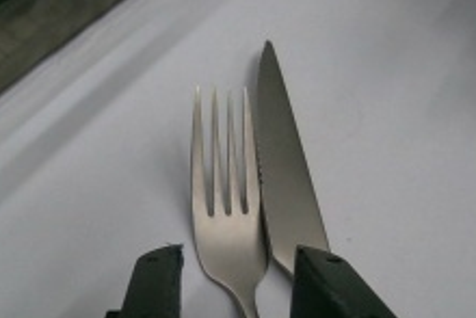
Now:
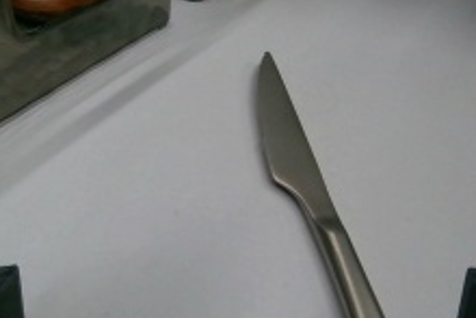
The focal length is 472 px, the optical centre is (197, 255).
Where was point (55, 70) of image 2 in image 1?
out of view
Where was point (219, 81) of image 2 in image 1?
[212, 83]
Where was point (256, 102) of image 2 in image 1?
[259, 127]
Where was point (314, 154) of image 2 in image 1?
[328, 209]
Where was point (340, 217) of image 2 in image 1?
hidden
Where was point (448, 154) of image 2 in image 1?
out of view
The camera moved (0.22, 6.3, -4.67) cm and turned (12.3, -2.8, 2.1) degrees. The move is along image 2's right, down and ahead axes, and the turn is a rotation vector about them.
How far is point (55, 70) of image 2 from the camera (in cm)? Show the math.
Same point in image 1: out of view, so can't triangulate
Depth by eye ≈ 21.5 cm
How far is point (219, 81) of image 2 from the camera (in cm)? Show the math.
Same point in image 1: (212, 83)
Lens distortion: small
With the camera's turn undone = (212, 83) rotated by (-12.3, 2.8, -2.1) degrees = (230, 190)
Shift in y = 190 - 81 = 109 px
Pixels from centre = 190 - 255 = -65 px
Depth = (focal length × move down - pixels from centre × move ahead) / shift = (472 × 6.3 - (-65) × (-4.67)) / 109 = (2973.6 - 303.55) / 109 = 2670.05 / 109 = 24.5 cm
